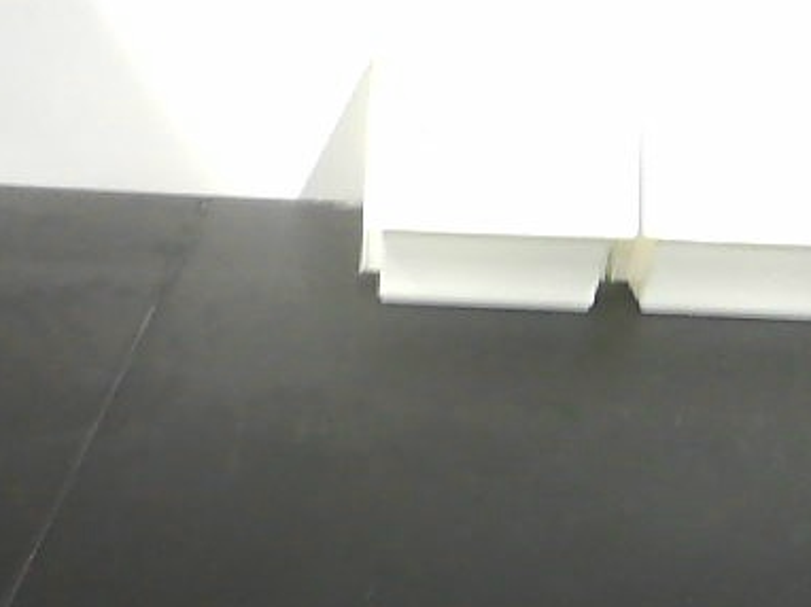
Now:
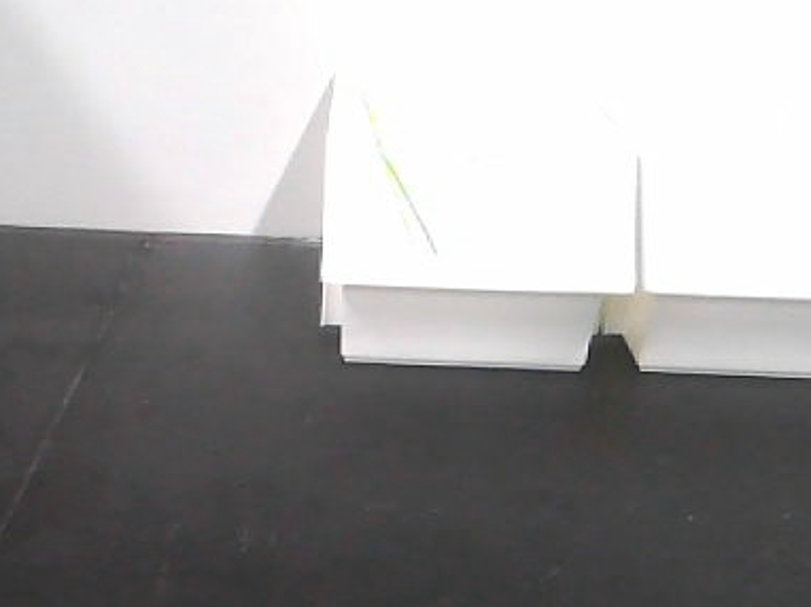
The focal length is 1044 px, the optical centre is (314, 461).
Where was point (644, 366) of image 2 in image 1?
[645, 308]
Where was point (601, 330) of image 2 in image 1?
[608, 276]
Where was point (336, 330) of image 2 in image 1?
[375, 275]
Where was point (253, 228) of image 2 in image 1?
[299, 193]
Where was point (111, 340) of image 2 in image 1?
[178, 282]
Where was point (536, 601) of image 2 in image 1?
[540, 480]
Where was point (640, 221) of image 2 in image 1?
[642, 178]
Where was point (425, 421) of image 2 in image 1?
[452, 348]
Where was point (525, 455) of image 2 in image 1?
[537, 374]
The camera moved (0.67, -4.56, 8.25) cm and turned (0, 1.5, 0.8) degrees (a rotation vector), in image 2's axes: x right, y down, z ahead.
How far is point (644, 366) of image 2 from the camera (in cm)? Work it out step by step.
Same point in image 1: (645, 308)
Lens distortion: small
Without the rotation = (645, 308) rotated by (0, -1.5, -0.8) degrees = (613, 305)
Shift in y = 305 − 366 = -61 px
Pixels from centre = 305 − 461 = -156 px
Depth = (focal length × move down − pixels from centre × move ahead) / shift = (1044 × (-4.56) − (-156) × 8.25) / (-61) = (-4760.64 − (-1287)) / (-61) = -3473.64 / (-61) = 56.9 cm
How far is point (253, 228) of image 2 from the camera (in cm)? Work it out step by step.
Same point in image 1: (299, 193)
Lens distortion: small
Without the rotation = (299, 193) rotated by (0, -1.5, -0.8) degrees = (268, 193)
Shift in y = 193 − 228 = -35 px
Pixels from centre = 193 − 461 = -268 px
Depth = (focal length × move down − pixels from centre × move ahead) / shift = (1044 × (-4.56) − (-268) × 8.25) / (-35) = (-4760.64 − (-2211)) / (-35) = -2549.64 / (-35) = 72.8 cm
